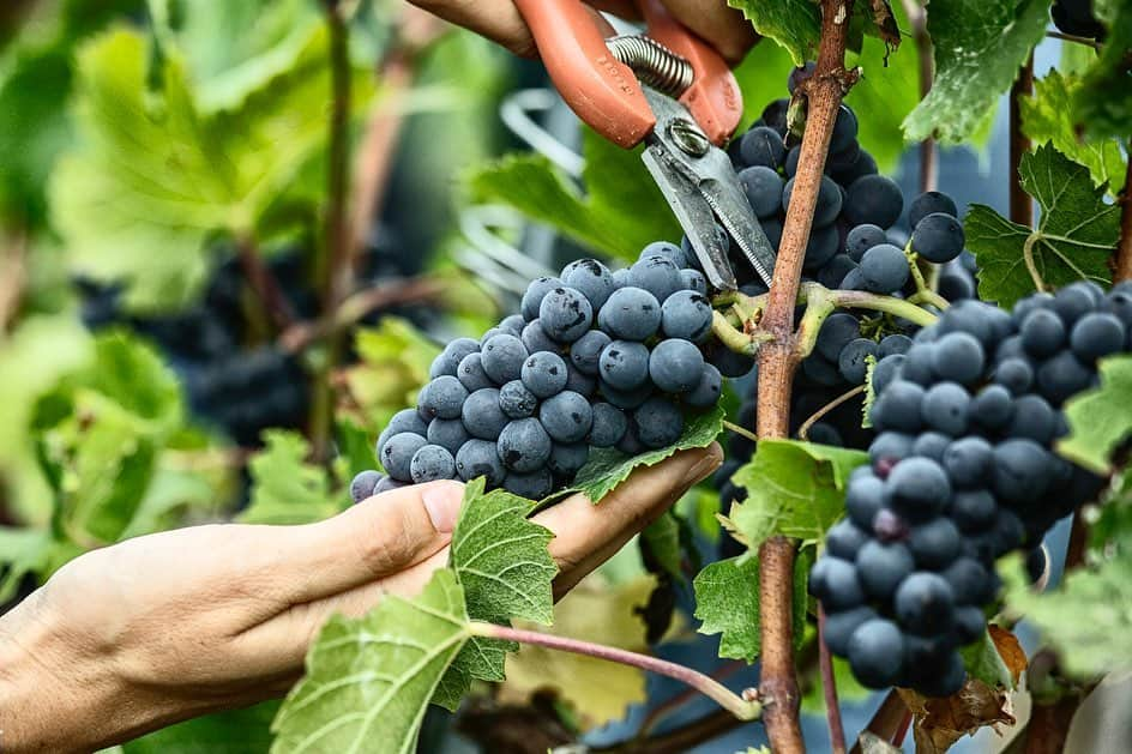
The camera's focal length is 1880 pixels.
Q: Let's figure out how wide the single grape at column 877, row 653 is. Answer in a sentence.
A: From the image, the width of the single grape at column 877, row 653 is estimated at 1.5 centimetres.
Q: Before I go further, how long is the metal shear blade at column 704, row 193? Answer in a sentence.
A: Judging from the image, the metal shear blade at column 704, row 193 is about 6.2 centimetres long.
Q: What's the span of the vine stem at column 633, row 659 along its longest direction? Answer in a sentence.
A: Physically, the vine stem at column 633, row 659 is about 7.2 centimetres in length.
Q: What's the 3D distance the single grape at column 877, row 653 to the bunch of grapes at column 961, row 477? Answer in a sentence.
A: From the single grape at column 877, row 653 to the bunch of grapes at column 961, row 477 it is 4.2 centimetres.
